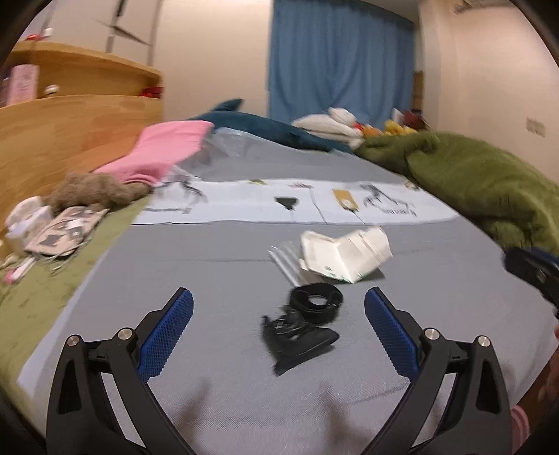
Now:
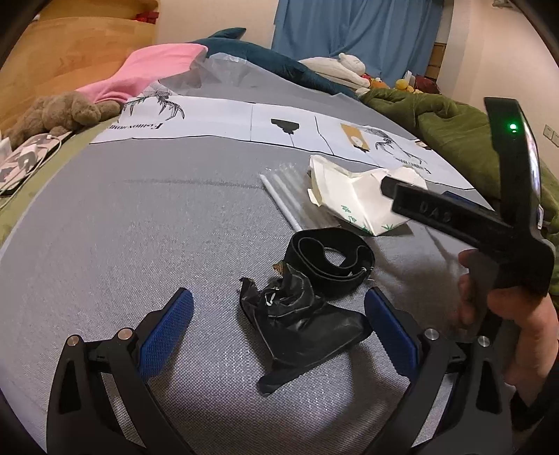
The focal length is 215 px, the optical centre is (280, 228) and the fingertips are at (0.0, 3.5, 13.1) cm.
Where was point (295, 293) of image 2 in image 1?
[292, 321]
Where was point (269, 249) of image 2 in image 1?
[279, 299]
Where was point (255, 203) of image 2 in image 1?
[268, 271]
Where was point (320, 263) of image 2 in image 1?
[307, 304]
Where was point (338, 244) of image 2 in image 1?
[321, 292]
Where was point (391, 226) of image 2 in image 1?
[363, 274]
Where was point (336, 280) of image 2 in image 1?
[317, 312]
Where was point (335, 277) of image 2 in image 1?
[317, 310]
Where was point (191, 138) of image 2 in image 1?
[216, 223]
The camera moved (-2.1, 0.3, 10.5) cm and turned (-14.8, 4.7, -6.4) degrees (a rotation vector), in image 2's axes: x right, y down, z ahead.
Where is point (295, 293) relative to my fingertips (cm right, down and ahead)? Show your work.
In image 1: (292, 321)
Lens distortion: too large to triangulate
Depth by eye: about 11.2 cm
Right of the camera = (x - centre x) * depth / focal length = (295 - 280) * 11.2 / 215 = 0.8 cm
Down from the camera = (y - centre y) * depth / focal length = (293 - 228) * 11.2 / 215 = 3.4 cm
Offset = (right, down, depth) - fingertips = (0.8, 3.4, 11.2) - (0.0, 3.5, 13.1) = (0.8, -0.1, -1.9) cm
Between the fingers? yes
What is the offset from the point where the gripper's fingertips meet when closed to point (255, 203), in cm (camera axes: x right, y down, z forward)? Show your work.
In image 1: (268, 271)
Lens distortion: too large to triangulate
Depth by eye: about 19.2 cm
Right of the camera = (x - centre x) * depth / focal length = (255 - 280) * 19.2 / 215 = -2.2 cm
Down from the camera = (y - centre y) * depth / focal length = (203 - 228) * 19.2 / 215 = -2.2 cm
Offset = (right, down, depth) - fingertips = (-2.2, -2.2, 19.2) - (0.0, 3.5, 13.1) = (-2.2, -5.7, 6.1) cm
Between the fingers? no
